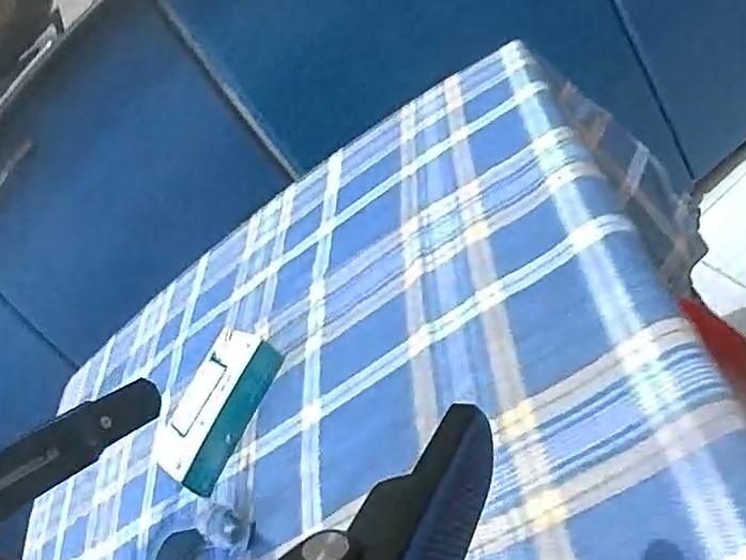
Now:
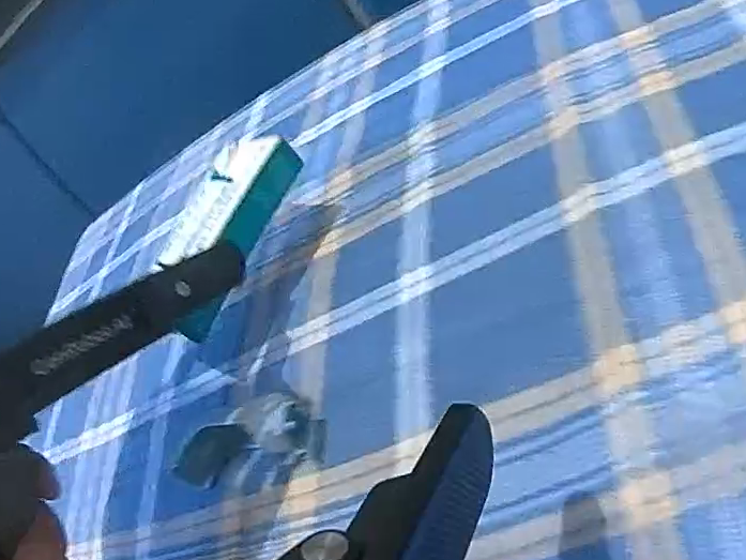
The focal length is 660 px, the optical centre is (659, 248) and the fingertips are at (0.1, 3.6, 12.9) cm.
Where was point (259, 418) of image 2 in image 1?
[209, 523]
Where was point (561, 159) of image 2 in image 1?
[409, 304]
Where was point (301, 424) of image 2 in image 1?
[239, 526]
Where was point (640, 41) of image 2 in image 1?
[470, 194]
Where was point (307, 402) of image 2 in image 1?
[242, 509]
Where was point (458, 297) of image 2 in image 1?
[338, 422]
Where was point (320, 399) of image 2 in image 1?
[252, 507]
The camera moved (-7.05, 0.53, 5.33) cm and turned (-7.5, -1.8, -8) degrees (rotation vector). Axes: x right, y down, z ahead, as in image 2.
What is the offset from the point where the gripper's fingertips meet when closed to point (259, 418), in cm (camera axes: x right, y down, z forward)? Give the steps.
Same point in image 1: (209, 523)
Lens distortion: too large to triangulate
Depth ≈ 19.3 cm
Right of the camera ≈ -13.9 cm
Down from the camera ≈ 5.9 cm
From the fingertips = (right, down, depth) - fingertips = (-13.9, 5.9, 19.3) - (0.1, 3.6, 12.9) = (-14.0, 2.3, 6.4) cm
Would the fingertips close on that exact spot? no
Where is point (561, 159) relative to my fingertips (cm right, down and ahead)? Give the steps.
Same point in image 1: (409, 304)
Lens distortion: too large to triangulate
Depth ≈ 23.8 cm
Right of the camera = (x - centre x) * depth / focal length = (561 - 659) * 23.8 / 660 = -3.5 cm
Down from the camera = (y - centre y) * depth / focal length = (159 - 248) * 23.8 / 660 = -3.2 cm
From the fingertips = (right, down, depth) - fingertips = (-3.5, -3.2, 23.8) - (0.1, 3.6, 12.9) = (-3.6, -6.8, 10.9) cm
Would the fingertips close on that exact spot? no
